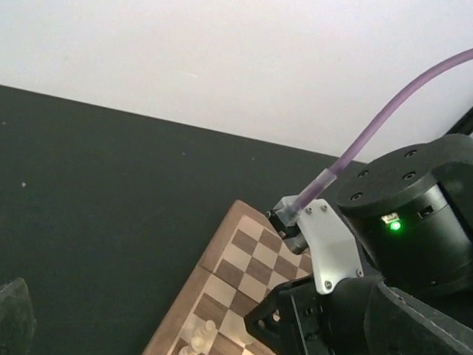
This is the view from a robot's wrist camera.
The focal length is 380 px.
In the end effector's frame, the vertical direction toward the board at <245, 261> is down.
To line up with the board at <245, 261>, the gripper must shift right.
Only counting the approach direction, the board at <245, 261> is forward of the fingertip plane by 29 centimeters.
